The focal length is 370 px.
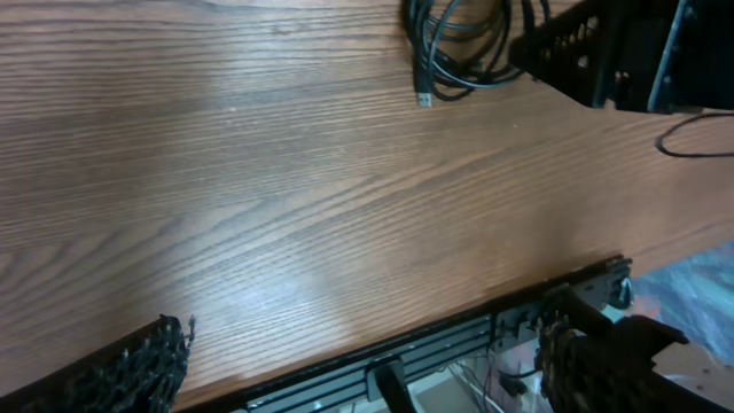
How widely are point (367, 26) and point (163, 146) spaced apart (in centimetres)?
18.9

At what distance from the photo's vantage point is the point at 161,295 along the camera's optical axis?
1.066 ft

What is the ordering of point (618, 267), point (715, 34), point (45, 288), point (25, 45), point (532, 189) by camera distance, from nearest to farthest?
point (715, 34)
point (25, 45)
point (45, 288)
point (532, 189)
point (618, 267)

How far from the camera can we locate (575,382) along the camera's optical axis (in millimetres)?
82

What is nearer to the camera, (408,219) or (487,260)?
(408,219)

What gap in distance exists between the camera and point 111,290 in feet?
1.011

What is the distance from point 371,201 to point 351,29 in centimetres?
15.5

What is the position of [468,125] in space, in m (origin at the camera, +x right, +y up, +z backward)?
(0.102, 0.083, -0.377)

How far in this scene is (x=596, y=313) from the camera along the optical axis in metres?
0.427

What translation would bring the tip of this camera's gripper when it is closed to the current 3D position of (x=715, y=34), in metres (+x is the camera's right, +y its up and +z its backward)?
(0.171, 0.118, -0.086)

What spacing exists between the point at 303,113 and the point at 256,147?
49mm

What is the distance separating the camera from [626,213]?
1.730ft

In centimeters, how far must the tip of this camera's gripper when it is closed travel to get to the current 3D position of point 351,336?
34.7

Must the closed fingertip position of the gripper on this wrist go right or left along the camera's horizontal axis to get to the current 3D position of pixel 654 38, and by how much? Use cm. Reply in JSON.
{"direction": "right", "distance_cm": 14.3}

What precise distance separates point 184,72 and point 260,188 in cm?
10.6

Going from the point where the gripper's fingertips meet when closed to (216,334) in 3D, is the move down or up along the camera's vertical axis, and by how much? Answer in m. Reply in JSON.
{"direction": "down", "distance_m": 0.090}

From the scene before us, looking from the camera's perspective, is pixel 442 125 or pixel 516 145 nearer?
pixel 442 125

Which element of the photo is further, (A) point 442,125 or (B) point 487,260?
(B) point 487,260

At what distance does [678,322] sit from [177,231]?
1138 mm

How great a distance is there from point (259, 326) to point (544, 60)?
338 millimetres

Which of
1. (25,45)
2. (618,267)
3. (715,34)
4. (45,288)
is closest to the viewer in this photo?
(715,34)

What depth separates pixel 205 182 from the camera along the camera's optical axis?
0.305m

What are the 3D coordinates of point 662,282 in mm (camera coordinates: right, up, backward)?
(745, -192, -933)

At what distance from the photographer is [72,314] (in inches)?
11.96

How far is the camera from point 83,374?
64 mm

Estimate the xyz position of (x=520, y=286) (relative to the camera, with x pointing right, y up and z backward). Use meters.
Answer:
(0.204, -0.106, -0.497)

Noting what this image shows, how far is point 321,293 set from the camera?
386 mm
